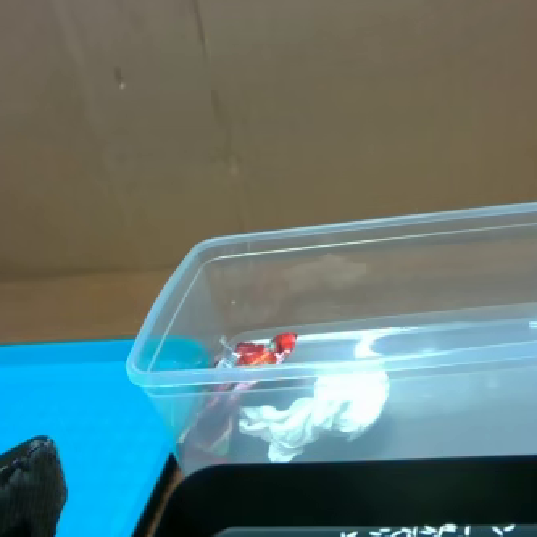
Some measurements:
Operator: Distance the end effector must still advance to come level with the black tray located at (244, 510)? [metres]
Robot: 0.140 m from the fingertips.
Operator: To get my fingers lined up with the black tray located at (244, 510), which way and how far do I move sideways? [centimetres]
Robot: 3.8 cm left or so.
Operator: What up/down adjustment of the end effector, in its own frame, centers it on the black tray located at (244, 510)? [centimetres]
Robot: You'd move 17.2 cm down.
